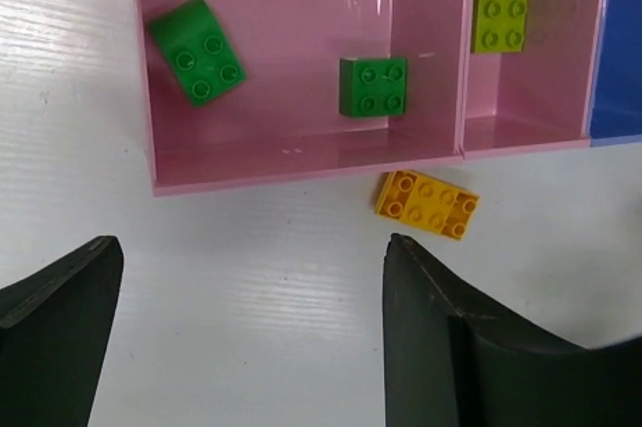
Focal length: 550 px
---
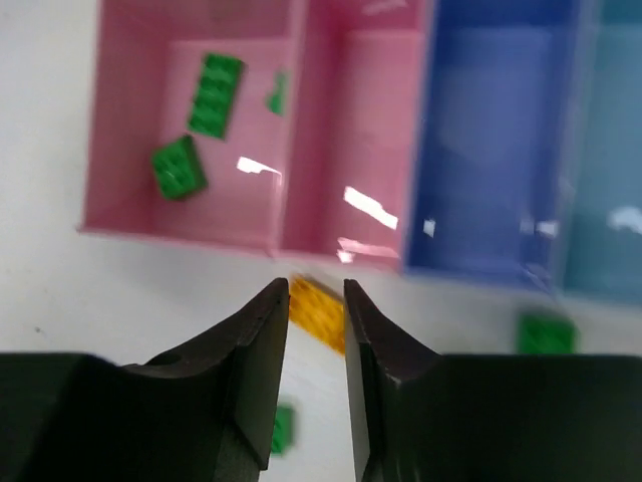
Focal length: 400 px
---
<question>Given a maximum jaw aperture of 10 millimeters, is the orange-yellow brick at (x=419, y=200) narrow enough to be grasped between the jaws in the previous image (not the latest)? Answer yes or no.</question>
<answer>no</answer>
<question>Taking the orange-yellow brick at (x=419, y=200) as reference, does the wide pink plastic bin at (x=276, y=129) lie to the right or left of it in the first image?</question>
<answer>left</answer>
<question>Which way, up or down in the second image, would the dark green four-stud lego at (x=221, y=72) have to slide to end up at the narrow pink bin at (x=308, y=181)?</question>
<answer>down</answer>
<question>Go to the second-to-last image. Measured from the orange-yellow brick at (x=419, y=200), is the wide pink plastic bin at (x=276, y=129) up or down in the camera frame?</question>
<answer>up</answer>
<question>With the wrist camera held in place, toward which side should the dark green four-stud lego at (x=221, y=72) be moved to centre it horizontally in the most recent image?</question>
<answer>right</answer>
